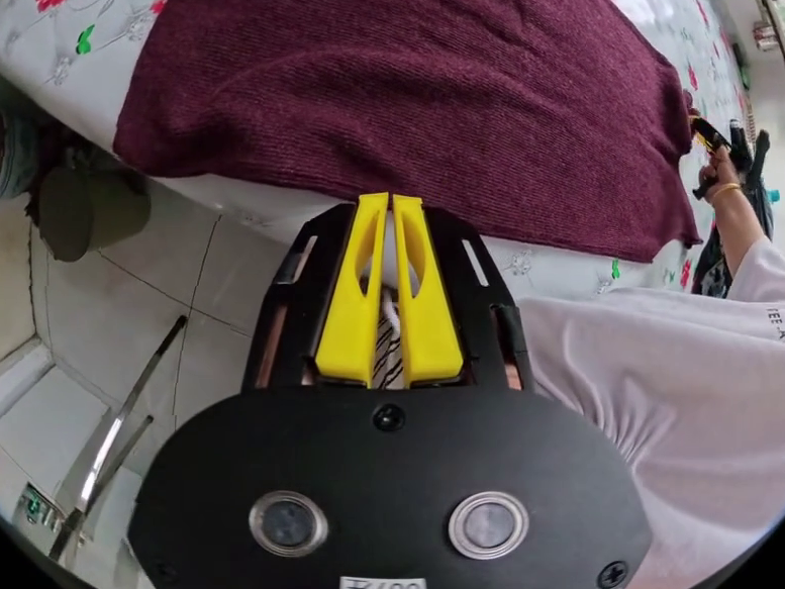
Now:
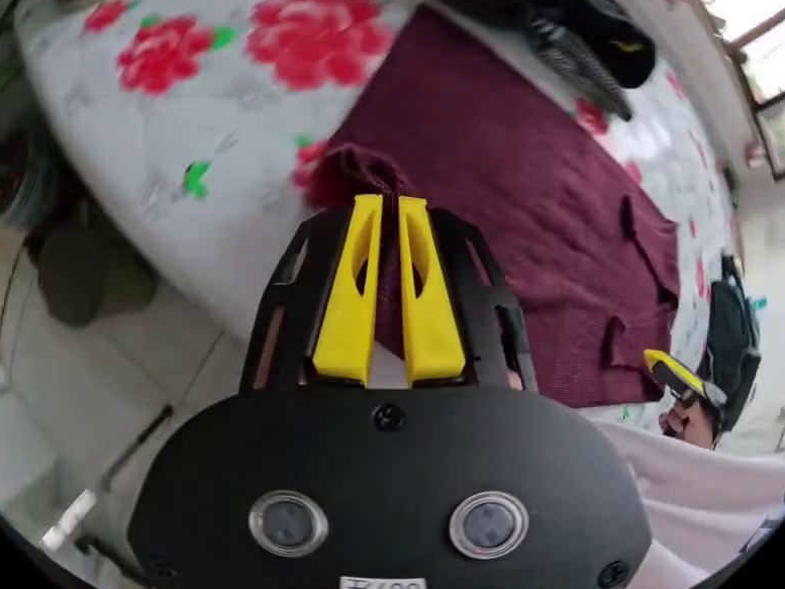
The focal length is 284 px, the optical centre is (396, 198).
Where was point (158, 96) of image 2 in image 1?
[62, 1]
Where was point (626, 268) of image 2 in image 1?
[594, 79]
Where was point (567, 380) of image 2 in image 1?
[510, 199]
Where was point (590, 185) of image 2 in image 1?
out of view
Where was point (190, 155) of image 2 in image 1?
[81, 27]
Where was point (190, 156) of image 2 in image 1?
[81, 27]
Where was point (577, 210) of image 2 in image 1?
out of view
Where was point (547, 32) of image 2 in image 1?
out of view
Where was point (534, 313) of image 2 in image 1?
[445, 103]
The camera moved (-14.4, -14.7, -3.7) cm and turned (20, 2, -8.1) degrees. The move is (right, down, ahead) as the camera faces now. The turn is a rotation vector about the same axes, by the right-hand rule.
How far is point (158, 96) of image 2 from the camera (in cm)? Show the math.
Match in image 1: (62, 1)
Lens distortion: too large to triangulate
Depth by eye ~ 26.5 cm
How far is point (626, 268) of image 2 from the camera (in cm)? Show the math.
Match in image 1: (594, 79)
Lens distortion: too large to triangulate
Depth by eye ~ 44.7 cm
